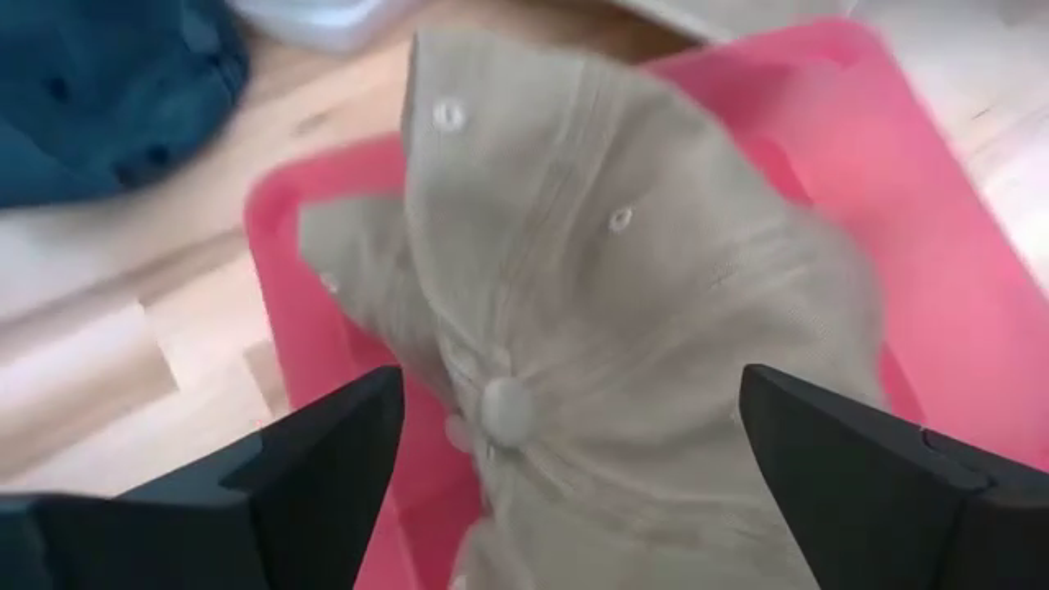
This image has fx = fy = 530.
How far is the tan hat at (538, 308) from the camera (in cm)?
16.3
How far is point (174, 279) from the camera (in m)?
0.246
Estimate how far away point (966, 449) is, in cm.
6.9
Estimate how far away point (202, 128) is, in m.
0.254
